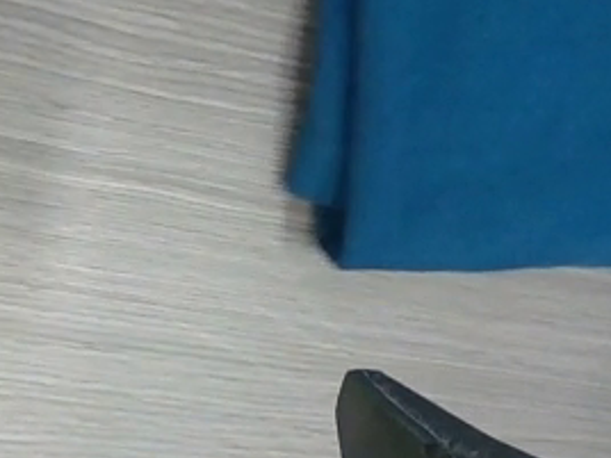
**What is the Euclidean distance between the spot at (582, 263) and the spot at (365, 210)? Measure in cm. A rough figure will do.**
Approximately 11 cm.

**From where this photo was taken, how far away is the spot at (582, 263)? Measure in cm. A rough figure will do.**
Approximately 39 cm.

**How far does the camera sit from the spot at (443, 21)? Measure in cm. A rough figure will do.**
Approximately 34 cm.

